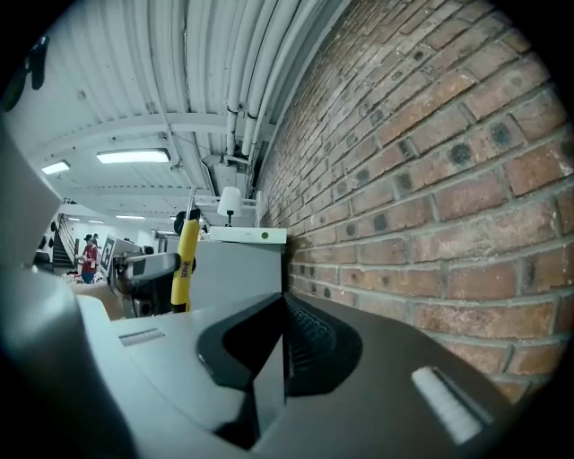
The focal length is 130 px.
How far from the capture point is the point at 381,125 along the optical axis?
0.737 feet

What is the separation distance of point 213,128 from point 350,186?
153.7 cm

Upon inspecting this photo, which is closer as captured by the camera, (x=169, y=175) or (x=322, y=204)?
(x=322, y=204)

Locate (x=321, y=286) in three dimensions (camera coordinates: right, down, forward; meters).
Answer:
(0.114, 0.194, 0.425)

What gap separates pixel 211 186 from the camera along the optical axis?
2.065 meters

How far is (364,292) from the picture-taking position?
10.65 inches

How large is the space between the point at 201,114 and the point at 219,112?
20.0cm

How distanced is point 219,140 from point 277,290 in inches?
75.86

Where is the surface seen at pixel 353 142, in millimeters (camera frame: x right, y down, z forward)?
(179, -230, 308)

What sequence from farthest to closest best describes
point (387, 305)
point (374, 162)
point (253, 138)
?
point (253, 138) > point (374, 162) > point (387, 305)

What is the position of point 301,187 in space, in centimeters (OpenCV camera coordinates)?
(6.6, -18.4, 59.6)

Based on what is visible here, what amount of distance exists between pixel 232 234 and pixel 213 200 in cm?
71.8

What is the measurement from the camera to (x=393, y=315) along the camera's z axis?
0.645 ft

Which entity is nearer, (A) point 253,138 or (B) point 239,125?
(A) point 253,138

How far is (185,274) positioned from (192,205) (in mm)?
1055

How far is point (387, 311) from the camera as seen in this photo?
20.9 cm

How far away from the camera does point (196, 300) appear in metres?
0.437

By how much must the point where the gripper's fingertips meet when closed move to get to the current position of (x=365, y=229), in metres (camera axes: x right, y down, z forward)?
(0.185, -0.050, 0.178)

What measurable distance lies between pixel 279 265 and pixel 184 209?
3790 millimetres

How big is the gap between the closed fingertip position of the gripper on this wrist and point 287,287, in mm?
640

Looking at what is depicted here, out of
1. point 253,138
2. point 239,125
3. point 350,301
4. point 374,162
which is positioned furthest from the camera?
point 239,125

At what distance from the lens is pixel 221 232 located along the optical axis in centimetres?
52.4

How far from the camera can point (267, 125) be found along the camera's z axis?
52.43 inches

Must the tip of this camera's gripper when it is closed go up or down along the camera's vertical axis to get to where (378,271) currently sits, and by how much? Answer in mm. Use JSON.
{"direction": "down", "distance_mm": 37}

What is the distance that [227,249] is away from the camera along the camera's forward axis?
525 millimetres

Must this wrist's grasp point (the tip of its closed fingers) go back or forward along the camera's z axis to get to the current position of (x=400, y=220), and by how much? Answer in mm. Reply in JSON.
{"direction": "forward", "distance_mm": 102}

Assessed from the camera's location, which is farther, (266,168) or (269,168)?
(266,168)
